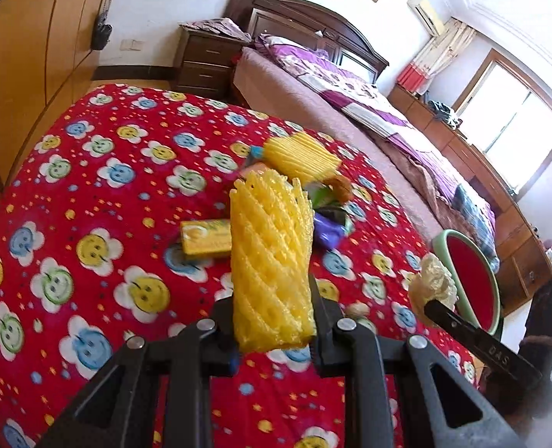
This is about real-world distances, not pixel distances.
**Find the distance between point [246, 51] and point [337, 98].**
788 millimetres

**How far into the scene is point [357, 353], counting from the camera?**
60 millimetres

**Camera-to-point [264, 306] range?**
75 millimetres

**Is it the case that point [246, 51] lies farther from the camera than point [337, 98]?**
yep

**Point [92, 113] vs point [252, 61]: is the first one nearer the camera?**
yep

